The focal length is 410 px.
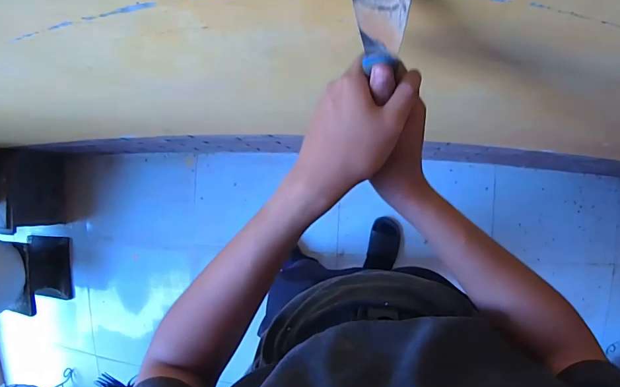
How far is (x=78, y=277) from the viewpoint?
5.720ft

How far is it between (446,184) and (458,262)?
1121 millimetres

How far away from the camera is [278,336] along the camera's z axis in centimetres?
45.6

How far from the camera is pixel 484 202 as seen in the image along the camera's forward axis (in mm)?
1410

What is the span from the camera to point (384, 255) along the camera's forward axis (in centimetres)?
146.9

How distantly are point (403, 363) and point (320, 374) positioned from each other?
69 mm

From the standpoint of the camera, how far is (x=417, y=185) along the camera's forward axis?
0.380m

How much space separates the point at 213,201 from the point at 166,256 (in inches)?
13.73

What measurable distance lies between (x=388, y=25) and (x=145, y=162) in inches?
61.16

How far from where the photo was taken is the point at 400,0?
0.279 meters

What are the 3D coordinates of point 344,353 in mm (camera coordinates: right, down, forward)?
(28, 139, 336)

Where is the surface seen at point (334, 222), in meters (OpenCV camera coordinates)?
(0.089, 0.107, 1.508)

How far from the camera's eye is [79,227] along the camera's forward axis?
1.734 meters

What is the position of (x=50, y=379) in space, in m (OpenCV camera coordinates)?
(-1.451, 0.952, 1.711)

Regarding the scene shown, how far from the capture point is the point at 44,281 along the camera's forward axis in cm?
162.2

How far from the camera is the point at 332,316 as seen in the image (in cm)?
42.5

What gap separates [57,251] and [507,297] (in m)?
1.912
